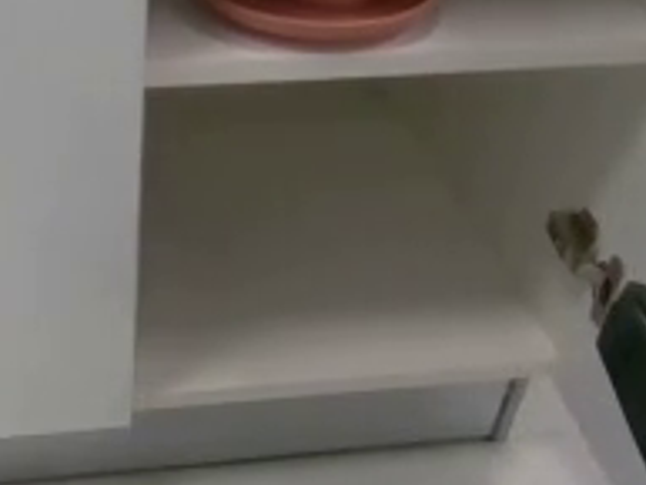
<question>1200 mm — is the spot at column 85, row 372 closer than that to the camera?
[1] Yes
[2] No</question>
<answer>[1]</answer>
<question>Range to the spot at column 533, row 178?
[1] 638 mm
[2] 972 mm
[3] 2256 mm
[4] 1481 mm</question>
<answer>[2]</answer>
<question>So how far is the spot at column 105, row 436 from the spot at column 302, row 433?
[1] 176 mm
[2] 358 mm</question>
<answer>[1]</answer>
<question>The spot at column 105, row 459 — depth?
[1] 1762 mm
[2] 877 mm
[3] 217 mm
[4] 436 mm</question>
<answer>[2]</answer>
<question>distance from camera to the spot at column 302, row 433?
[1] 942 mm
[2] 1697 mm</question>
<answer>[1]</answer>
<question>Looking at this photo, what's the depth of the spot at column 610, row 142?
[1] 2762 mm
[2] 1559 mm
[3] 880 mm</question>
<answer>[3]</answer>
